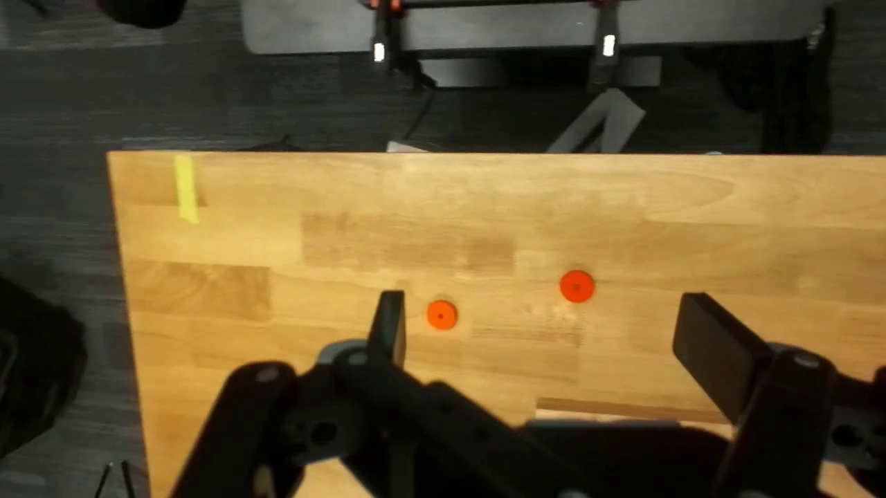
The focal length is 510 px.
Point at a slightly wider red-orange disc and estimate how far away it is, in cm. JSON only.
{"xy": [576, 286], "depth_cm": 57.5}
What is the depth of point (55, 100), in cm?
157.1
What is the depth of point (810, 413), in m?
0.09
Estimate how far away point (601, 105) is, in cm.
121.6
